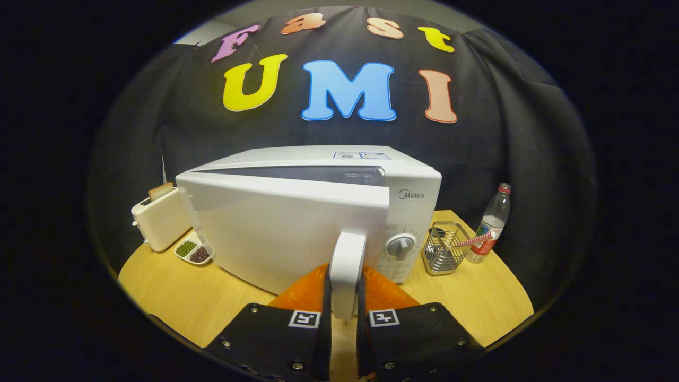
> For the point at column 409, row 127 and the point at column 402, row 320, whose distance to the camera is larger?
the point at column 409, row 127
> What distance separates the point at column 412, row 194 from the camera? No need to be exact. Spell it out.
eighteen centimetres
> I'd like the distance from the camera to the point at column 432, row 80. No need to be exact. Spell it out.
forty-seven centimetres
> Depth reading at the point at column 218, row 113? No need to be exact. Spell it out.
fifty-one centimetres
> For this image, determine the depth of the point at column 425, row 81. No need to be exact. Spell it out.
forty-eight centimetres
